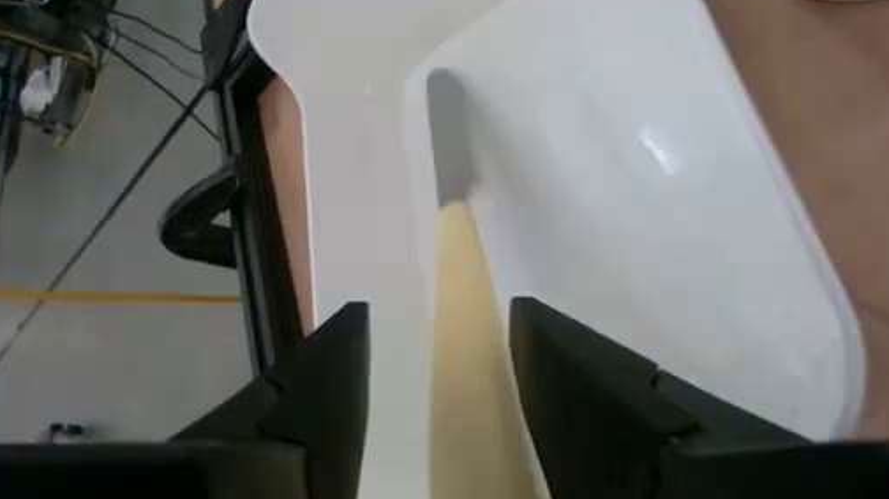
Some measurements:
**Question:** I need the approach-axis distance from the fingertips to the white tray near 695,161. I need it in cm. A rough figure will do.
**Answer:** 5

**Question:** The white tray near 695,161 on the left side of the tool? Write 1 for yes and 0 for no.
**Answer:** 0

